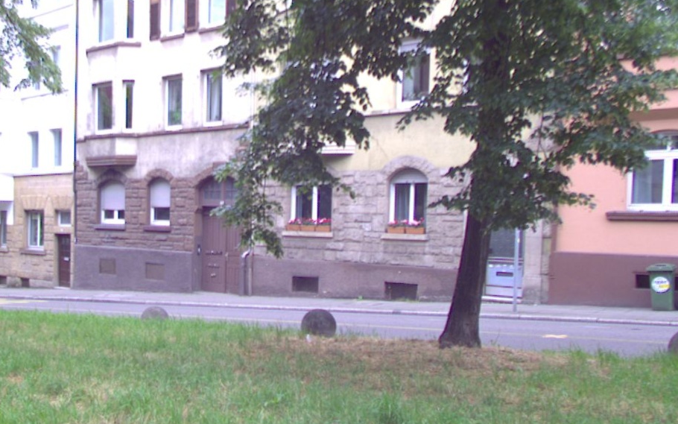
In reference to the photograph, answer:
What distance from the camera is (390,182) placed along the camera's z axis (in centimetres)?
2044

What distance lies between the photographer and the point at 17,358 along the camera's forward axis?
7.79m

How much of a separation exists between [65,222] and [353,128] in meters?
24.3

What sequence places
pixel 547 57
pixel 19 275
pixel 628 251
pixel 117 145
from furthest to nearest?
pixel 19 275 > pixel 117 145 > pixel 628 251 > pixel 547 57

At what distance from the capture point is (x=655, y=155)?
6.59 metres

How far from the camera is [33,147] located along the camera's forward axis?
98.1 ft

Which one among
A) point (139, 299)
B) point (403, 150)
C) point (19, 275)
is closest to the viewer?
point (403, 150)

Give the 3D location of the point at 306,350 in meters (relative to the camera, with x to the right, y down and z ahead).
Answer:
(-0.36, 1.44, 7.97)

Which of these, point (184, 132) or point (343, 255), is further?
point (184, 132)

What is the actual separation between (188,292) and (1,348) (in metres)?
15.7

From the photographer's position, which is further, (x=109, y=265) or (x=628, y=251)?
(x=109, y=265)

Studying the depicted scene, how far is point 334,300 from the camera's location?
20.8 m

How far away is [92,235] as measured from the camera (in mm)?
27121

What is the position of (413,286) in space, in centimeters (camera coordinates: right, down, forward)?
(187, 190, 1984)

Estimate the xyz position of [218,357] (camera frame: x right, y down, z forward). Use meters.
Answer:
(-1.23, 1.45, 7.46)

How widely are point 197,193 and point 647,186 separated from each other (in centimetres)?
1312

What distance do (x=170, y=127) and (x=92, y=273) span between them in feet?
20.7

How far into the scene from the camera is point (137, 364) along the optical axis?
7023 mm

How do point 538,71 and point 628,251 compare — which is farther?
point 628,251

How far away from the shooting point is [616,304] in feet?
56.2

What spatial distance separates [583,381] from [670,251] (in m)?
11.6

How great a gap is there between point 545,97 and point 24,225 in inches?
1080

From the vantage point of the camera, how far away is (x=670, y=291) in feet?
52.8
